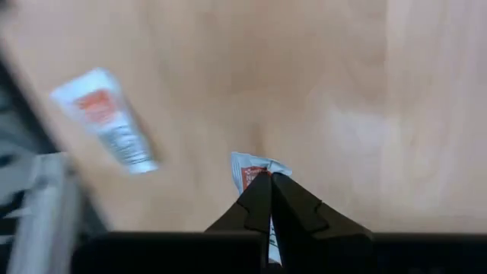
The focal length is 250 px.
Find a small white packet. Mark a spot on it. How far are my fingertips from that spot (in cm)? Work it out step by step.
Where the fingertips would meet: at (268, 180), depth ≈ 10.9 cm
Small white packet: at (88, 97), depth ≈ 13.4 cm
Forward = object depth - fingertip depth = 13.4 - 10.9 = 2.5 cm
Right of the fingertips ≈ -9.6 cm
Down from the fingertips ≈ -4.1 cm
Total distance = √(forward² + right² + down²) = √(2.5² + (-9.6)² + (-4.1)²) = 10.7 cm
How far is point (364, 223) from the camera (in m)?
0.14
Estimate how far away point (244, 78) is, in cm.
11.7
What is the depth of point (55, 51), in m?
0.12
